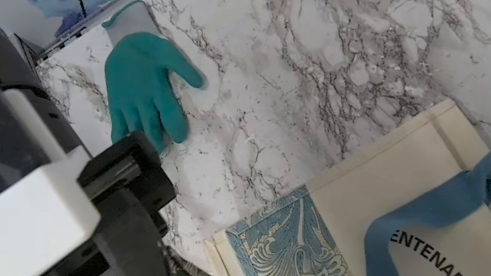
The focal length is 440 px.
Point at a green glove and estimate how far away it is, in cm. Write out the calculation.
Pixel: (145, 57)
Edges: (106, 77), (202, 75)
Size in the image = sqrt((202 - 106)^2 + (77 - 75)^2) = 96 px
Physical size ≈ 12.9 cm
Distance = focal length * physical size / size in the image = 440 * 12.9 / 96 = 59.1 cm
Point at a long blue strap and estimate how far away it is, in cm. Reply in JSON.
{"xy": [467, 192], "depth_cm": 44.3}
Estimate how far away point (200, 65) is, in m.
0.589
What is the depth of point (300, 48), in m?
0.565
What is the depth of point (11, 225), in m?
0.103
